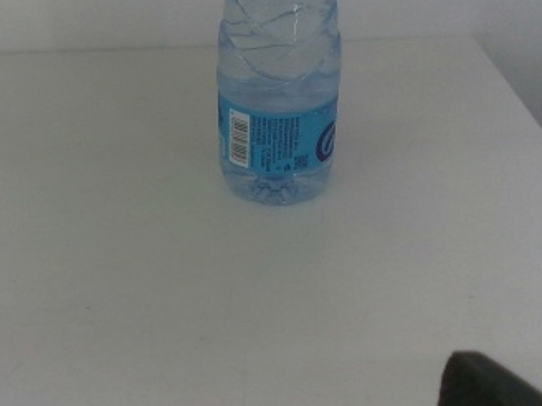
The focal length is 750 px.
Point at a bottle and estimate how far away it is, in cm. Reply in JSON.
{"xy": [280, 38], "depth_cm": 36.5}
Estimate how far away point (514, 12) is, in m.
0.594
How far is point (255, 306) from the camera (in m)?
0.362
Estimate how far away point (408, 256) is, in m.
0.387
